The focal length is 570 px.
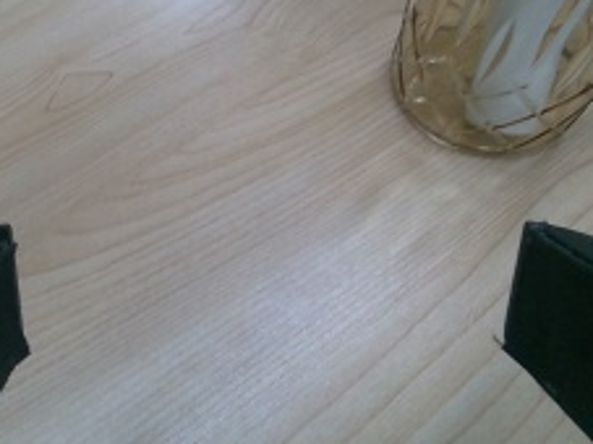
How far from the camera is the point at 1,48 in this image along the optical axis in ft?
0.742

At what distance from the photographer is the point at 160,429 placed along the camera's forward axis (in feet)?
0.541

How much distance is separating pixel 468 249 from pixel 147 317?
0.111 m

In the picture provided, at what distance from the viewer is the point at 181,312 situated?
0.183 metres

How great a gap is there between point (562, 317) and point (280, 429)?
102 mm

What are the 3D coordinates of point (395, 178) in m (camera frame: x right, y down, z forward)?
(0.035, -0.016, 0.216)

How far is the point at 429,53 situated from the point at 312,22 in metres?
0.070

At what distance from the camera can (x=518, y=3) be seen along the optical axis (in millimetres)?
165

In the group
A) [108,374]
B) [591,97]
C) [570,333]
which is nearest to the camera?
[570,333]

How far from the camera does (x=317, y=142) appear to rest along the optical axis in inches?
8.65

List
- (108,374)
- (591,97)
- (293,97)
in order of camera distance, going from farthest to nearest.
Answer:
(293,97) → (591,97) → (108,374)

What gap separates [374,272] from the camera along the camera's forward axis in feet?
0.646

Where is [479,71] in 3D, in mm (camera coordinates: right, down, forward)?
(56, -47, 189)

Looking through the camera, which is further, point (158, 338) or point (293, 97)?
point (293, 97)

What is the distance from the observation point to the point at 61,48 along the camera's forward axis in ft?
0.753

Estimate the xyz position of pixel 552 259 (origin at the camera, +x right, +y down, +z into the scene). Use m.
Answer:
(0.038, 0.006, 0.092)

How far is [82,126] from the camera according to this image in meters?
0.212

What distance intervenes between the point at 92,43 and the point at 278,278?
5.17 inches

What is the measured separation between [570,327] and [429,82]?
13.2 centimetres

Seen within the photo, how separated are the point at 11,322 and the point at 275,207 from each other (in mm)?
126

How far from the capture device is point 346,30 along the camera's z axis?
24.9cm

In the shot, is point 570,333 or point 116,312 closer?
point 570,333

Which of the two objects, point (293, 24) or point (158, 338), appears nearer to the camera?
point (158, 338)
